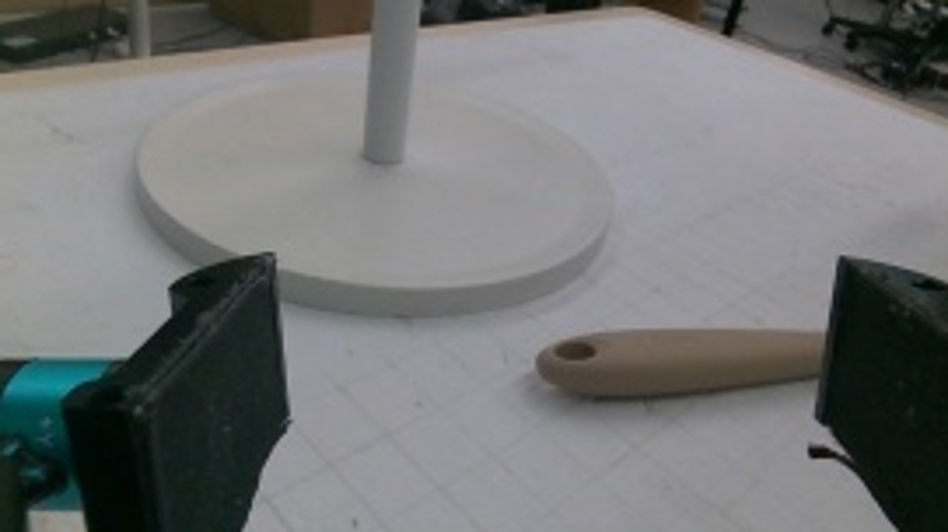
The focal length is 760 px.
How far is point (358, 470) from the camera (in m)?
0.207
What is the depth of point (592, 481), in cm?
21.7
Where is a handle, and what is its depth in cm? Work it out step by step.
Position in the image: (624, 362)
Opposite edges: (680, 330), (680, 393)
Apparent span = 393 - 330 = 63 px
True span: about 2.1 cm
Distance = focal length * true span / apparent span = 760 * 2.1 / 63 = 25.3 cm
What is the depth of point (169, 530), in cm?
6.9
